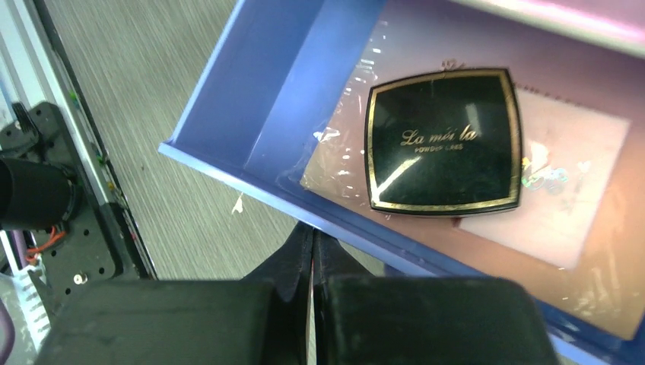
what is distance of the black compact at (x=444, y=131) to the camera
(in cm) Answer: About 16.2 centimeters from the camera.
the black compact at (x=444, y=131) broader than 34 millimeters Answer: yes
